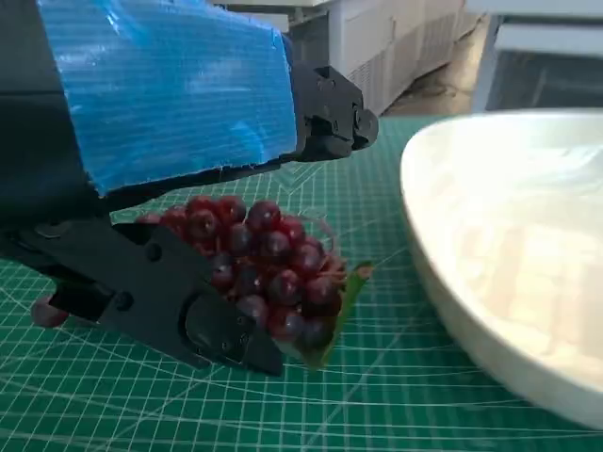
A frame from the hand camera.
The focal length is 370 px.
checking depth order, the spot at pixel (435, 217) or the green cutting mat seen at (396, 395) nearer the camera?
the green cutting mat seen at (396, 395)
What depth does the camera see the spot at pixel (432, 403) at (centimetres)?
about 17.3 centimetres
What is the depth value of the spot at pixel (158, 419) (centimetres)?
about 17.3 centimetres
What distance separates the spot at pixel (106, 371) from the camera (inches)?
about 7.6 inches
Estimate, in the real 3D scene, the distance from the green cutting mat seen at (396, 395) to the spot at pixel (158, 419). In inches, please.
about 4.5 inches
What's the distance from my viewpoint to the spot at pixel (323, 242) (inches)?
about 10.5 inches
